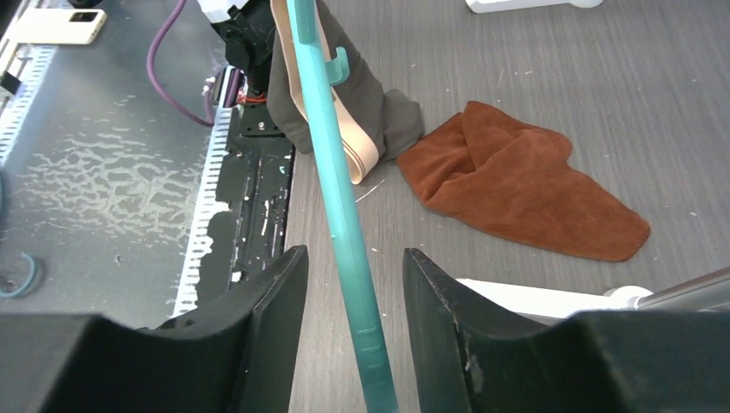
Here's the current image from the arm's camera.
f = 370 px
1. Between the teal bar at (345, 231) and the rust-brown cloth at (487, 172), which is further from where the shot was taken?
rust-brown cloth
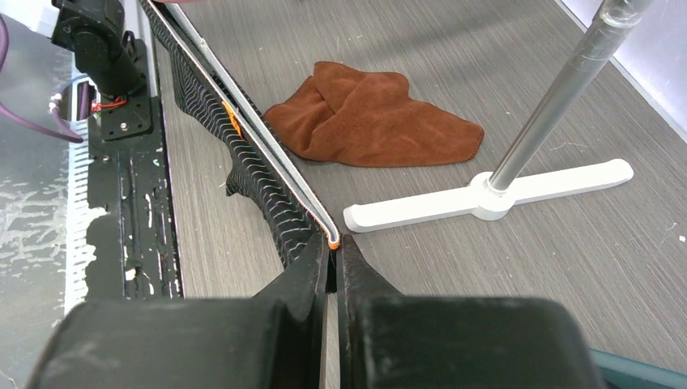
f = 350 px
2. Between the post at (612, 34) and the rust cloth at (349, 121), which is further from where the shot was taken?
rust cloth
